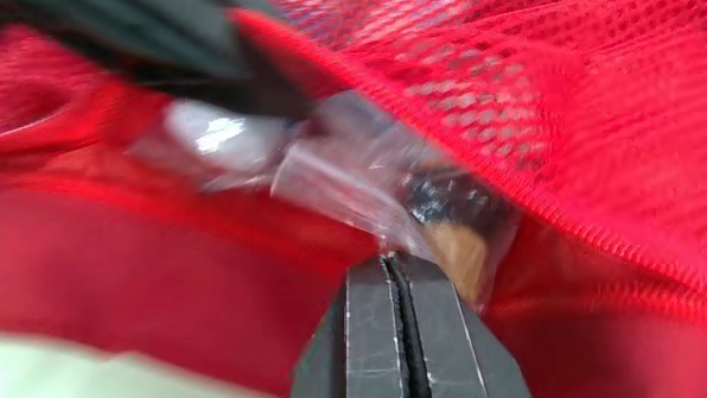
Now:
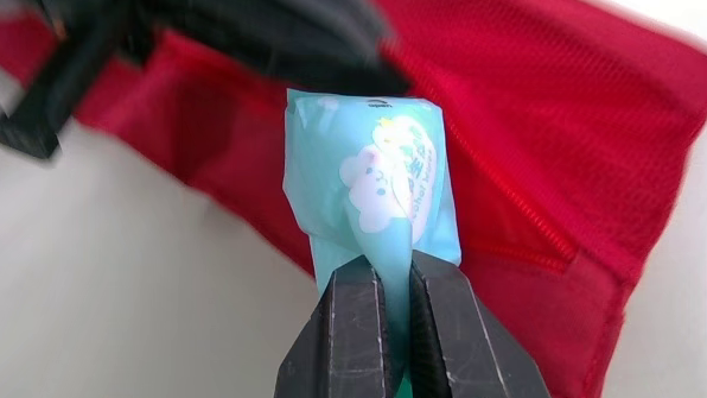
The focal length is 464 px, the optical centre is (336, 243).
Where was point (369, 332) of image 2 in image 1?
on the gripper
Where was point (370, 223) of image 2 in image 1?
moved
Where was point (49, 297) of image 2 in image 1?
out of view
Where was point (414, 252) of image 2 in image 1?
on the gripper
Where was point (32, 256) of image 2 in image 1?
out of view
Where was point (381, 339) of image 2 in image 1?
on the gripper
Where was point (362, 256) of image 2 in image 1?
on the gripper
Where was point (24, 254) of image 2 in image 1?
out of view
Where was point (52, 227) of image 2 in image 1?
out of view
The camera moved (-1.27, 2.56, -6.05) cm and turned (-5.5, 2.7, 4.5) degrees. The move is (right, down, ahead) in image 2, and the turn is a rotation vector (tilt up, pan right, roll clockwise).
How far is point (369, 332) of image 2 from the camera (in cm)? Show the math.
In image 1: it moves with the camera, so can't triangulate
Depth by eye ~ 6.6 cm
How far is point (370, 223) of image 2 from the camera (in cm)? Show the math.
In image 1: it moved, so can't triangulate
Depth by eye ~ 8.6 cm
